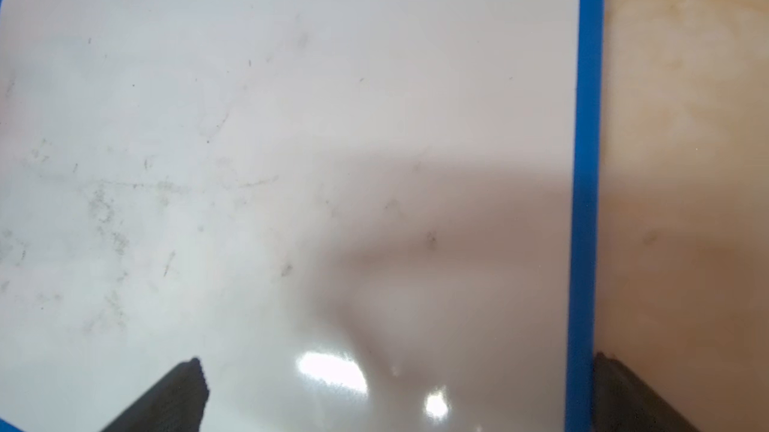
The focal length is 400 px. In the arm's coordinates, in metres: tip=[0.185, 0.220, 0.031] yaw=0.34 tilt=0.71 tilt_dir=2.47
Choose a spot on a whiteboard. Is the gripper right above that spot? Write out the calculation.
Whiteboard: pixel (283, 171)
Going straight down, the gripper lands at: (424, 360)
Offset right in the image: about -0.051 m
Offset up in the image: about 0.054 m
Image right, in the arm's axes = (cos(yaw), sin(yaw)) = (cos(0.34), sin(0.34)) = (0.943, 0.333)
Image up, in the arm's axes = (-sin(yaw), cos(yaw)) = (-0.333, 0.943)
Move = offset right * image right + offset up * image up = -0.051 * (0.943, 0.333) + 0.054 * (-0.333, 0.943) = (-0.066, 0.034) m
Goal = tip + move = (0.185, 0.220) + (-0.066, 0.034) = (0.119, 0.254) m
Length of the move = sqrt((-0.066)^2 + 0.034^2) = 0.074 m
Lined up (within 0.02 m)? 0.074 >= 0.02, so no
